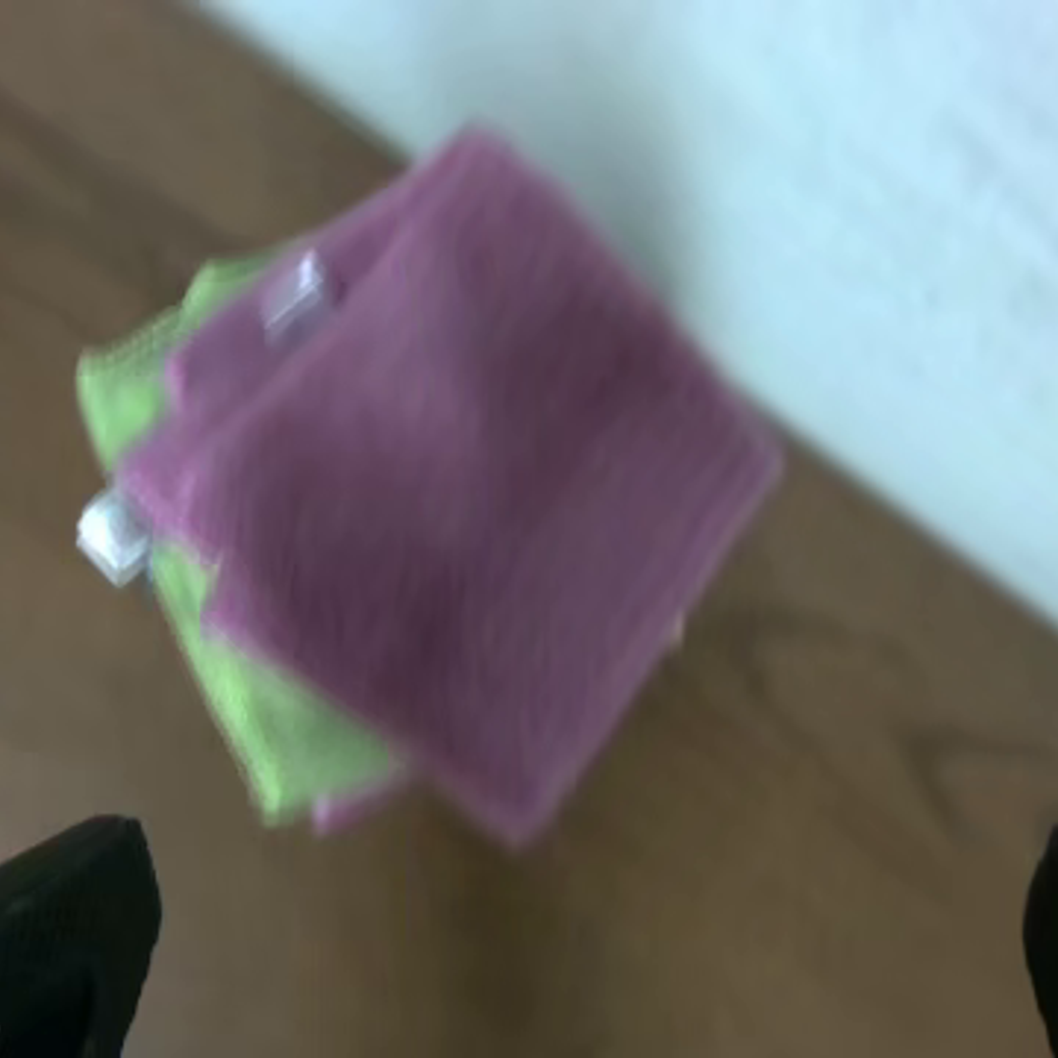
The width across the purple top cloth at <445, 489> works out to 15.2cm.
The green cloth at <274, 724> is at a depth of 26.9cm.
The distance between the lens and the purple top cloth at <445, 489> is 25.2cm.
